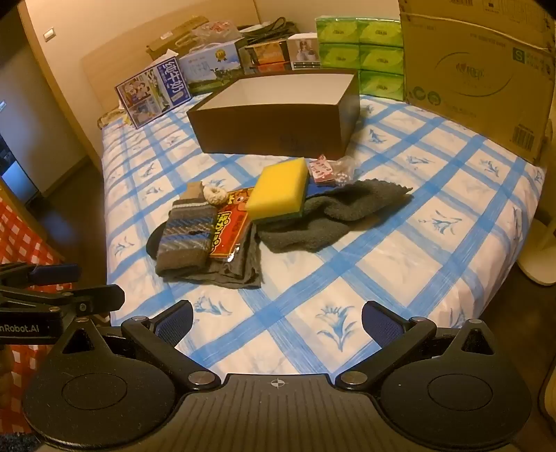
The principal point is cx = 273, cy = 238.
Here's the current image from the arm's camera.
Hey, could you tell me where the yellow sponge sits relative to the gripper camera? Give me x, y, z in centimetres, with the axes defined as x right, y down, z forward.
0.0, -5.5, 32.9
